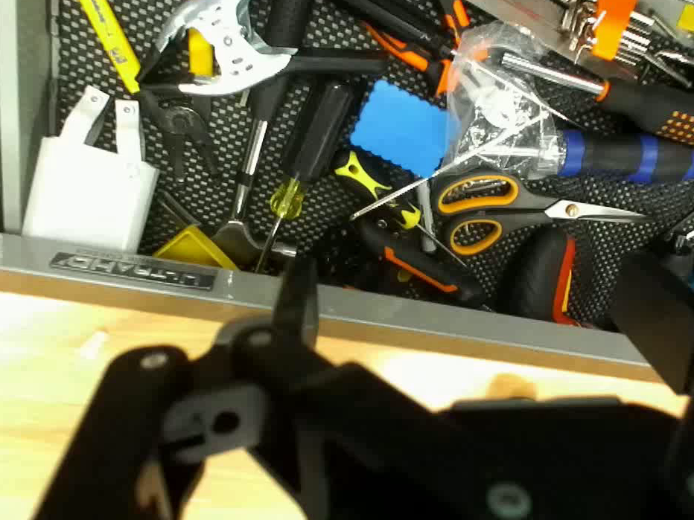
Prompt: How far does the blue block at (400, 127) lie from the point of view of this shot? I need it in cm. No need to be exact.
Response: 40

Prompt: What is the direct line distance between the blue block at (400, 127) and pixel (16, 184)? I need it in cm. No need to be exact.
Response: 25

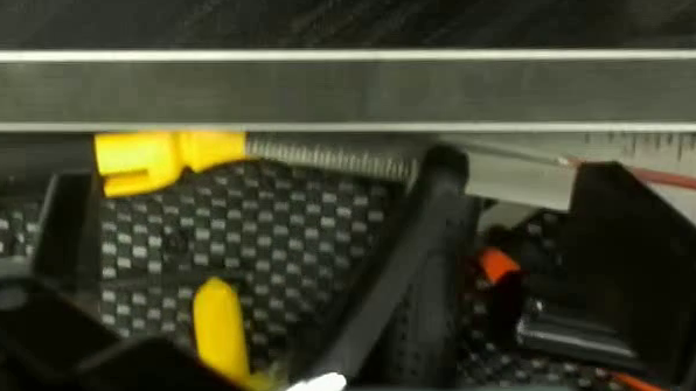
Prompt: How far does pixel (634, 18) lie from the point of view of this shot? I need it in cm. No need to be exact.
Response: 107

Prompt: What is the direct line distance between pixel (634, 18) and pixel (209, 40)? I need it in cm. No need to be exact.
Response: 51

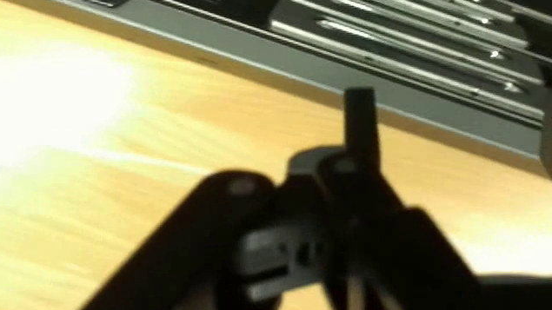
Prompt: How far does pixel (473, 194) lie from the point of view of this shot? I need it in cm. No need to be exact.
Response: 36

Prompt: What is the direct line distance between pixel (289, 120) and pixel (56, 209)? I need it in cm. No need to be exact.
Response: 15

